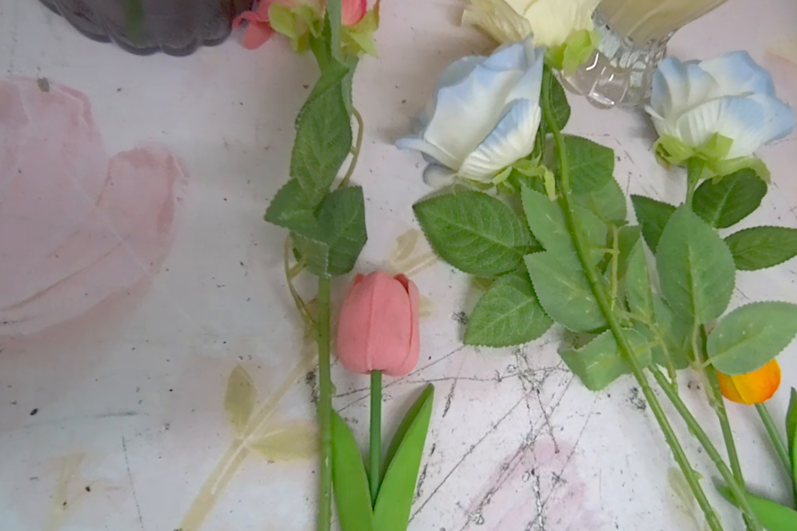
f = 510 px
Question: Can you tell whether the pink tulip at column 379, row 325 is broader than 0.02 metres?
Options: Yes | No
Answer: Yes

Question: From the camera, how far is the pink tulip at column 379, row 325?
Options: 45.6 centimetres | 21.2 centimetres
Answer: 21.2 centimetres

